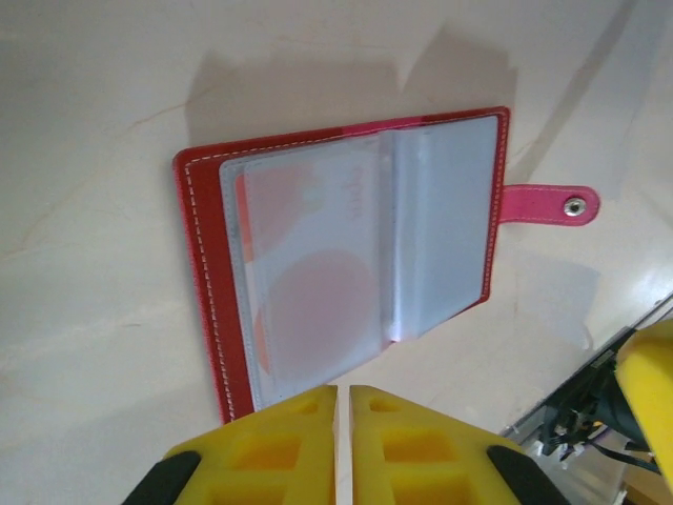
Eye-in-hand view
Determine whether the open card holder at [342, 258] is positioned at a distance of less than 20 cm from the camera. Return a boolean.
True
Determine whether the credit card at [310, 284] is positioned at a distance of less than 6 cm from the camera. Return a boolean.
False
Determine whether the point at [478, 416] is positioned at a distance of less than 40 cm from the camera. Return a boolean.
True
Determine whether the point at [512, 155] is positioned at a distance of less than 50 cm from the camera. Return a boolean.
True
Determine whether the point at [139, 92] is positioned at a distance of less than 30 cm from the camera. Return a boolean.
True
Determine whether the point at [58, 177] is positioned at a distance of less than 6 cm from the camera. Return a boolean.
False
